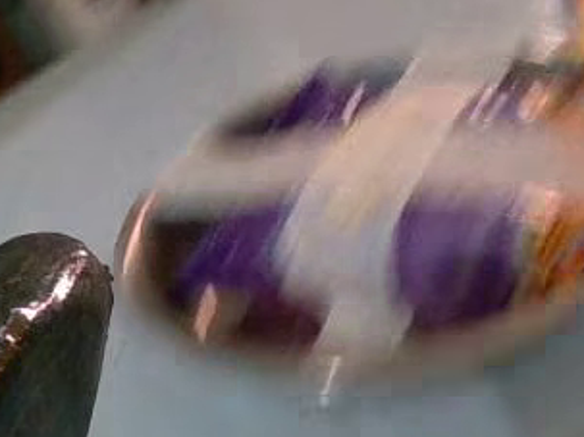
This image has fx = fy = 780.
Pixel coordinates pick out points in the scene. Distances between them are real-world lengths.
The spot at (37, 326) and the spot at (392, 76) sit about 21.1 centimetres from each other.
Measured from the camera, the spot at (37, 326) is 7.7 centimetres away.
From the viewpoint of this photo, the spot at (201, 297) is 20.7 centimetres away.
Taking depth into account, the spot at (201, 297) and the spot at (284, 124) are 8.3 centimetres apart.
